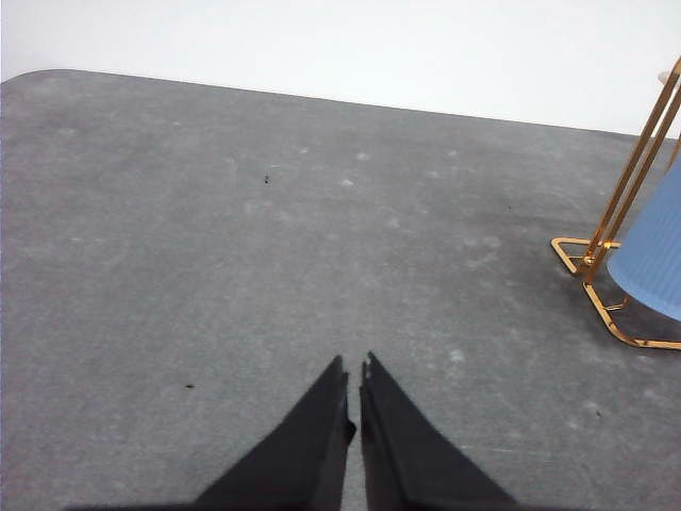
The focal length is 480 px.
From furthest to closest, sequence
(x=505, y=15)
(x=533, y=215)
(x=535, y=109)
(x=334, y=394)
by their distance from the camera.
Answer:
(x=535, y=109)
(x=505, y=15)
(x=533, y=215)
(x=334, y=394)

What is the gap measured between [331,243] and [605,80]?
533 millimetres

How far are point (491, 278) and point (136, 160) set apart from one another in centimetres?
34.0

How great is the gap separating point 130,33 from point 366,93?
327 millimetres

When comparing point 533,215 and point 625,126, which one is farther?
point 625,126

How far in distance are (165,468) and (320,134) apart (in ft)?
1.436

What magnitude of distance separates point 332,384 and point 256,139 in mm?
472

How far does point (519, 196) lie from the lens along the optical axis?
19.53 inches

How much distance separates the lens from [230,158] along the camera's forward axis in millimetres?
489

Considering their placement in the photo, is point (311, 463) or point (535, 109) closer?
point (311, 463)

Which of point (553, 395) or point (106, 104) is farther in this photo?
point (106, 104)

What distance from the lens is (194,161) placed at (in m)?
0.474

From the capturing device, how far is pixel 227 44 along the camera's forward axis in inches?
25.93

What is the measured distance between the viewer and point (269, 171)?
473 millimetres

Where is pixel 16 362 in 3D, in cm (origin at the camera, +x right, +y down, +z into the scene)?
(-17.3, 5.5, 24.8)

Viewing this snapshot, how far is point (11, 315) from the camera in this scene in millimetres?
275

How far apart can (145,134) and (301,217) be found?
0.738ft

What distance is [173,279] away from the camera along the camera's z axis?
319 millimetres

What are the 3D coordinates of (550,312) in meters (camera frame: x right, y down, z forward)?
(0.137, 0.040, 0.338)

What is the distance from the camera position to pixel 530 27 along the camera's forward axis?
64.4cm

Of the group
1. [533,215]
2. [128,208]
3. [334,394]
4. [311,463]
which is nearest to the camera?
[311,463]

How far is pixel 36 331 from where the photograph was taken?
10.53 inches

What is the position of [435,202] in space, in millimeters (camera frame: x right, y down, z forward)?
(78, -50, 461)
